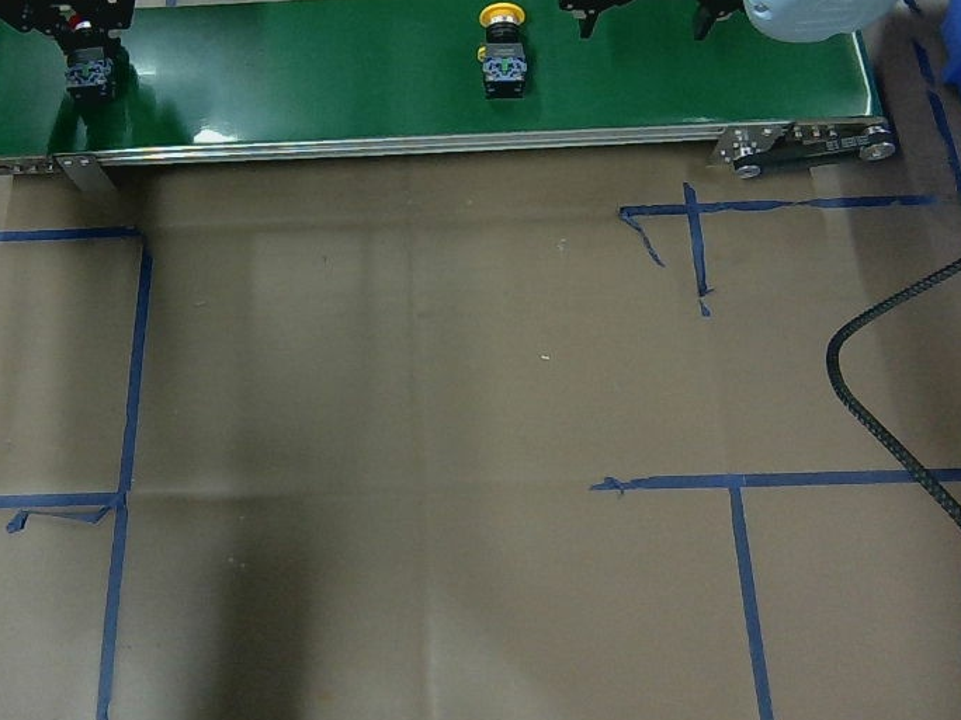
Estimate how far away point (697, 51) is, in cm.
86.1
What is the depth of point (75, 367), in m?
0.85
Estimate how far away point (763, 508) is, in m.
0.77
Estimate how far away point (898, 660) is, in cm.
71.8
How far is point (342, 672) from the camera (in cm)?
73.7
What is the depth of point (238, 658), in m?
0.74
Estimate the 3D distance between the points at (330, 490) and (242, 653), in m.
0.14
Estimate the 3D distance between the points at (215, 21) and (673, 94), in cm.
41.5
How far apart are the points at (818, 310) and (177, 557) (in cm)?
56.5
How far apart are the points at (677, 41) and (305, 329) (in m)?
0.41
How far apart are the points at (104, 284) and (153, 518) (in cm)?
21.3
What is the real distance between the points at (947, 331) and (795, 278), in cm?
12.8
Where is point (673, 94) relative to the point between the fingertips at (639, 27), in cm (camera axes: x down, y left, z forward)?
4.7, -4.2, 5.4
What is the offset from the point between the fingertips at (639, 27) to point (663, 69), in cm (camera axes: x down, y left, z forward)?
2.2, -3.9, 7.2
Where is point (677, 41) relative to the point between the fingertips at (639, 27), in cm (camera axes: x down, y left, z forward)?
-0.4, -5.3, 7.6
